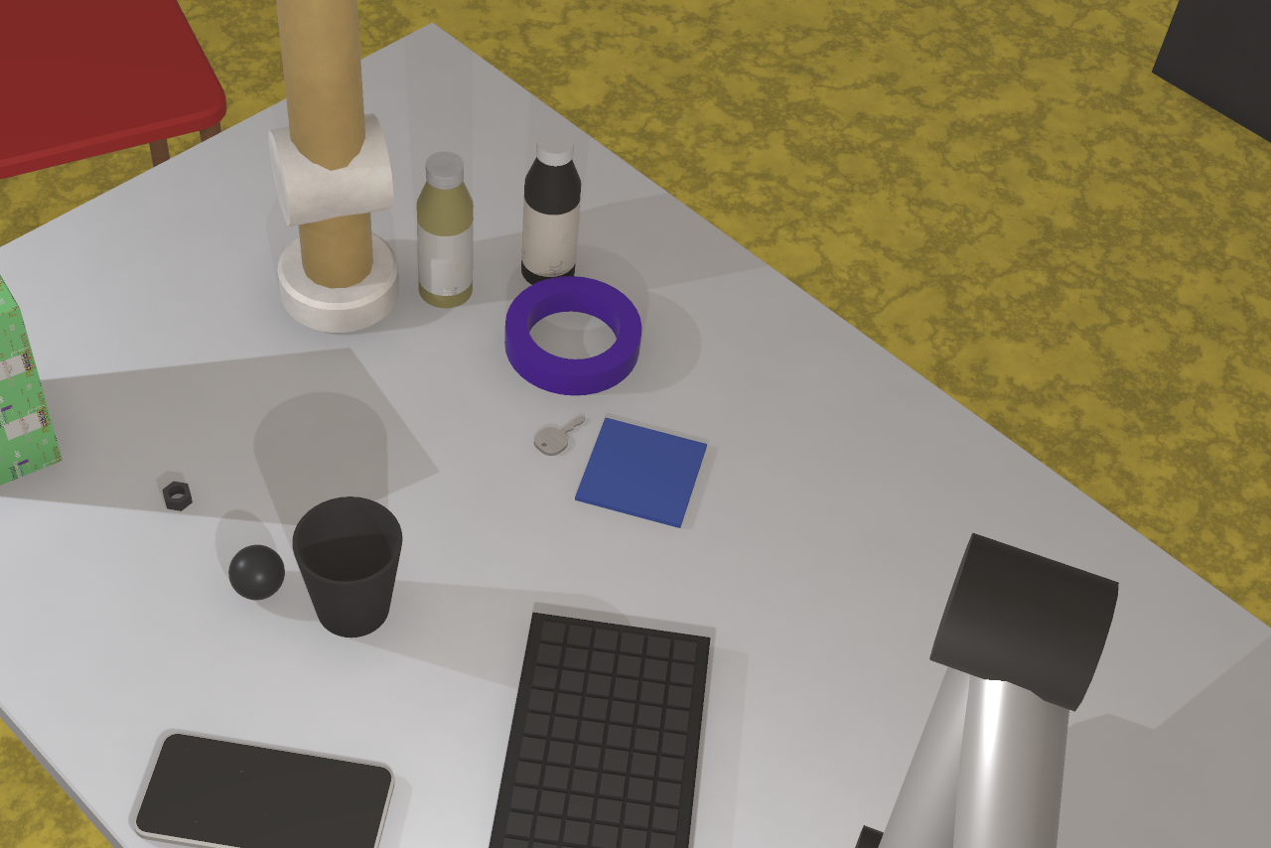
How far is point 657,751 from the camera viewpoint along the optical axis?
1182 millimetres

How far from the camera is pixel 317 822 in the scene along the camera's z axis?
3.723 ft

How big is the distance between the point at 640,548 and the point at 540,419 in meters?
0.147

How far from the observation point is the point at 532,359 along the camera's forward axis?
1390mm

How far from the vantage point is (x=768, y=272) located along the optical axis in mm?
1510

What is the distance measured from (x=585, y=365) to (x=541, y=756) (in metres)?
0.351

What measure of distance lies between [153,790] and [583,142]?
73.4cm

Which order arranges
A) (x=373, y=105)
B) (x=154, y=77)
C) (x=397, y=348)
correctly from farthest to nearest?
(x=154, y=77), (x=373, y=105), (x=397, y=348)

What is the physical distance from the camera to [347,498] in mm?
1213

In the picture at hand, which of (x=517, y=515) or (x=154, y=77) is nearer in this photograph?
(x=517, y=515)

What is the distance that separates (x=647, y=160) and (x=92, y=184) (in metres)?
0.905

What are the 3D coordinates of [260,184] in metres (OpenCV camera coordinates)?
(-0.333, -0.213, 1.531)

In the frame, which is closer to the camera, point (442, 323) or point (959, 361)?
point (442, 323)

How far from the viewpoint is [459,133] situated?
1.595 meters

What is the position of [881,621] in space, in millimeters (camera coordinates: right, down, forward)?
(183, 147, 1283)

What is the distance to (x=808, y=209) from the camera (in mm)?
2864

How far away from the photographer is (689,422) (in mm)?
1392
